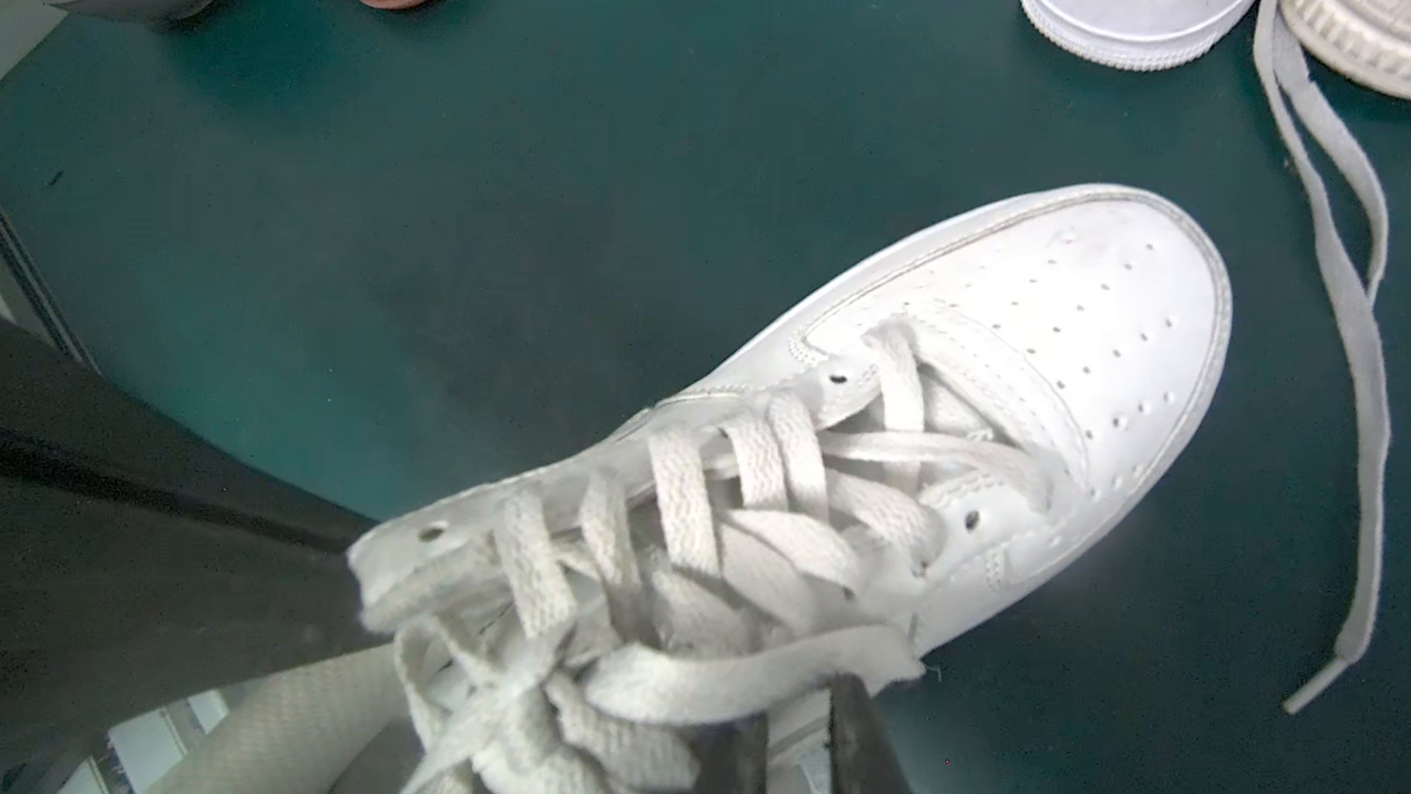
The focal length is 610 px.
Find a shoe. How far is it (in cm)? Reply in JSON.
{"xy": [849, 496], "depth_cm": 10.8}
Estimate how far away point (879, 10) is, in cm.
24.8
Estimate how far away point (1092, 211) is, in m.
0.152
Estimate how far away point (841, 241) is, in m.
0.222
